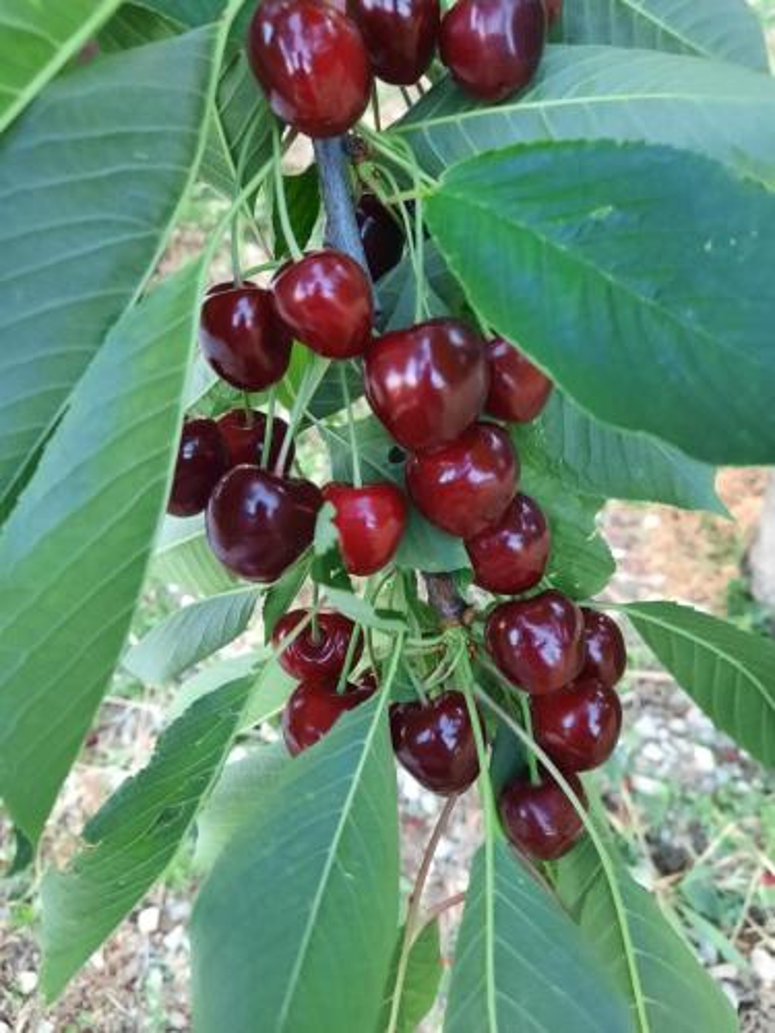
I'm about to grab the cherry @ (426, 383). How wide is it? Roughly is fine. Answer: Approximately 26 millimetres.
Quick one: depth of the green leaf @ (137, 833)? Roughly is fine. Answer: Looks like 412 millimetres.
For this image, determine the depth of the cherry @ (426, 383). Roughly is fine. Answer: Its depth is about 338 millimetres.
